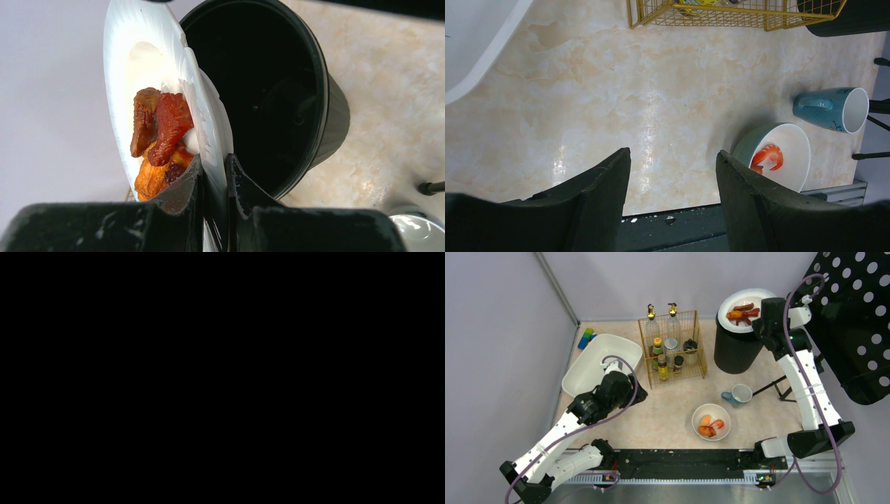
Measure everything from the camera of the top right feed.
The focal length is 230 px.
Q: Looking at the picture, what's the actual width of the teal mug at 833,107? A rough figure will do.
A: 3 inches
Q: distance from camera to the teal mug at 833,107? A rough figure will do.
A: 15 inches
